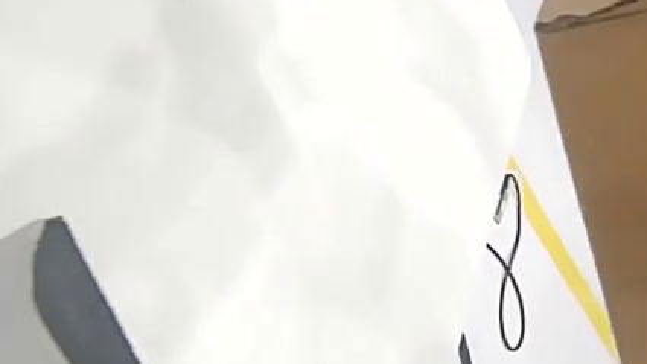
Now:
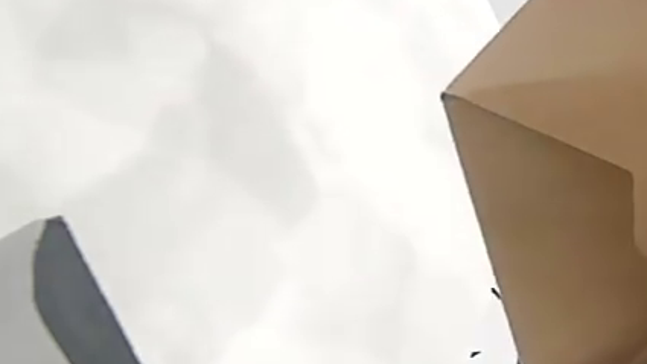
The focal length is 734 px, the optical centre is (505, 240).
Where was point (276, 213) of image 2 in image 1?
[257, 172]
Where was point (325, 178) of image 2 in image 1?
[307, 131]
